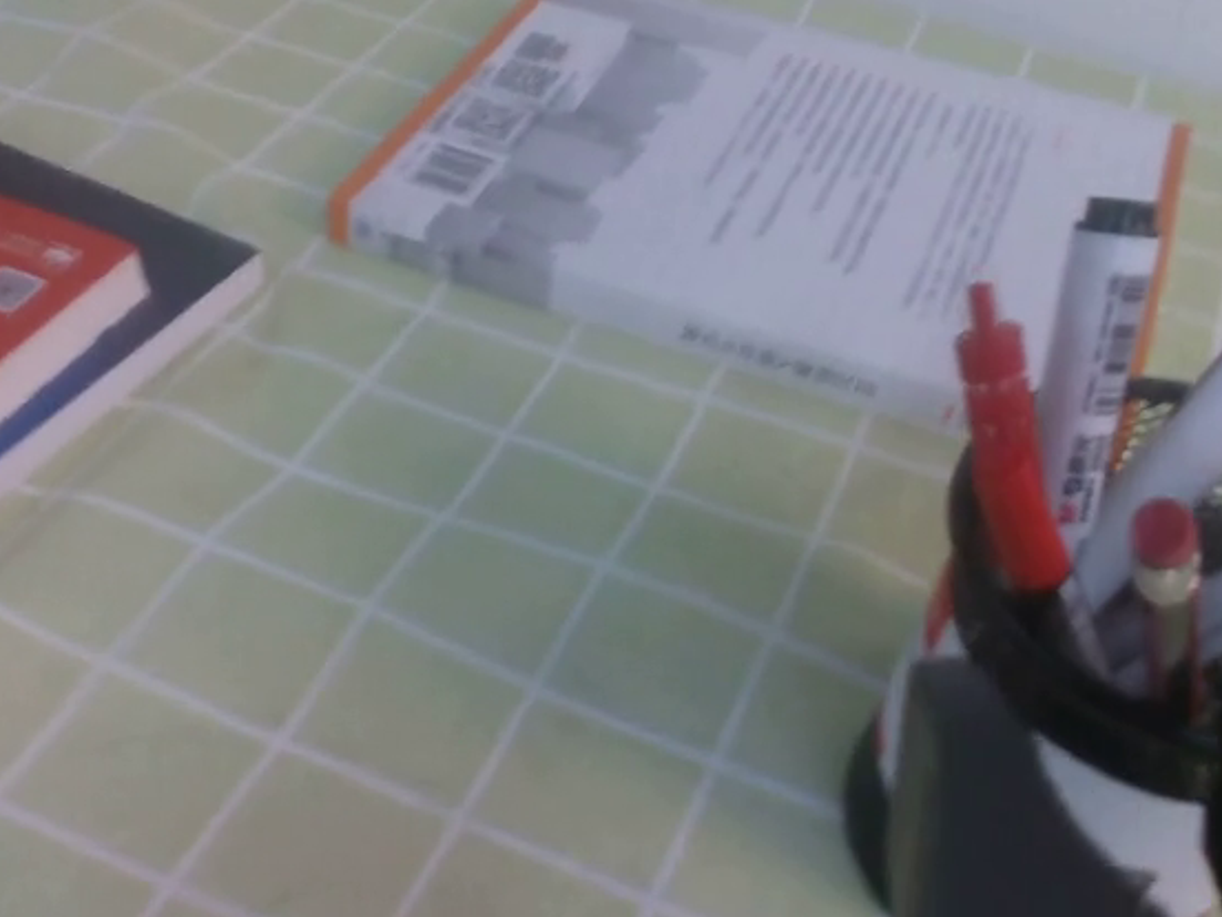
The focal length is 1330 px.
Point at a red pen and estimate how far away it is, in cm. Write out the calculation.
Pixel: (1008, 470)
Edges: (976, 496), (1043, 479)
Span in pixels = √((1043 − 976)² + (496 − 479)²) = 69 px
True span ≈ 1.1 cm
Distance from the camera = focal length × true span / span in pixels = 1330 × 1.1 / 69 = 21.2 cm
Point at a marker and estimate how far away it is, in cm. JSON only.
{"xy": [1099, 337], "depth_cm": 24.8}
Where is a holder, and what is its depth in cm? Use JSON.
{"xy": [1074, 701], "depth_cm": 22.5}
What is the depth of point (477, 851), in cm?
29.7
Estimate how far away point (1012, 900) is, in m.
0.075
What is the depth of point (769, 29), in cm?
53.4
